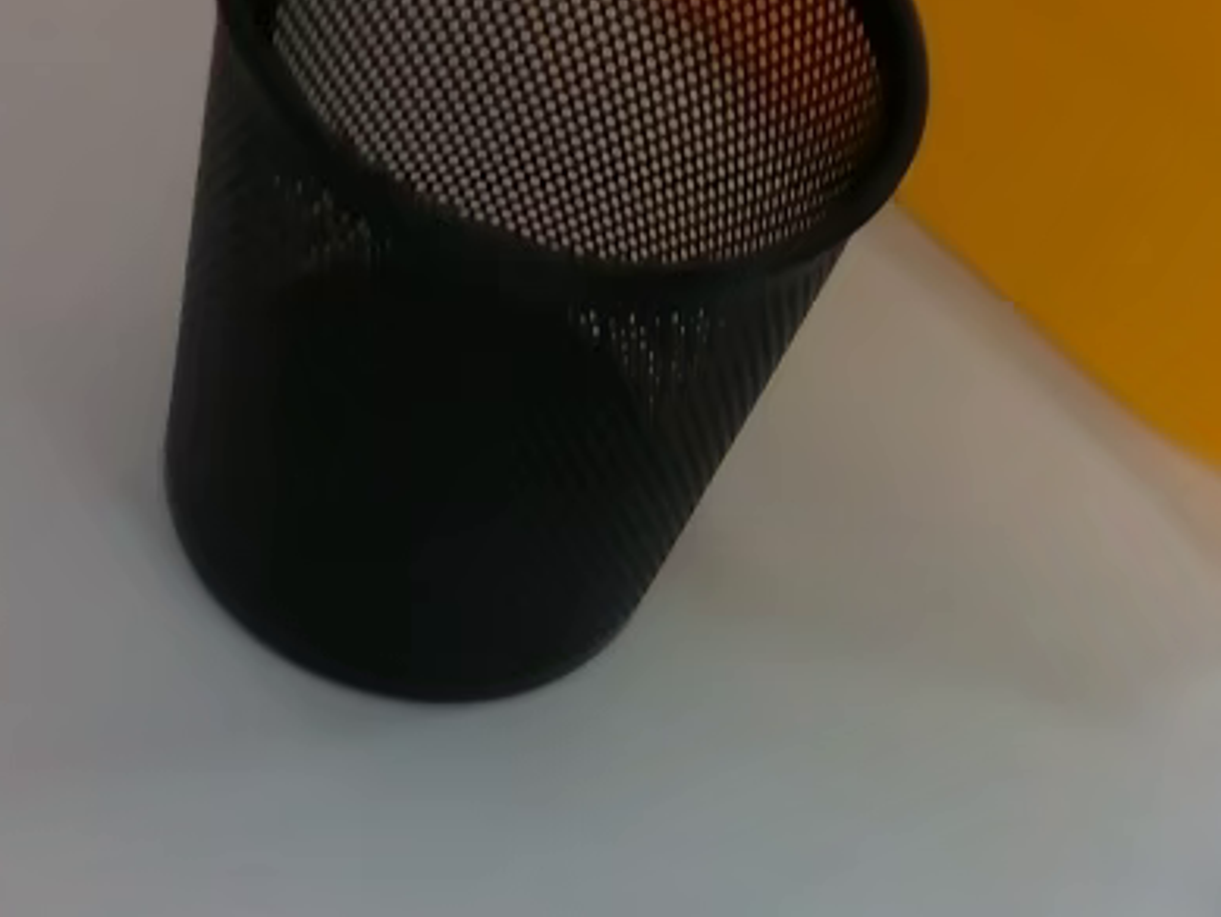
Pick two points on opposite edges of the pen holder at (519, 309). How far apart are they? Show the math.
Physical size ~ 7.9 cm
Edge pixels: (186, 264), (805, 315)
Size in the image = sqrt((805 - 186)**2 + (315 - 264)**2) = 621 px
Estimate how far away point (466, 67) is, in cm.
27.0
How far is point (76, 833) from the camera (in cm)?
26.2
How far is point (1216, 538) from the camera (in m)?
0.342
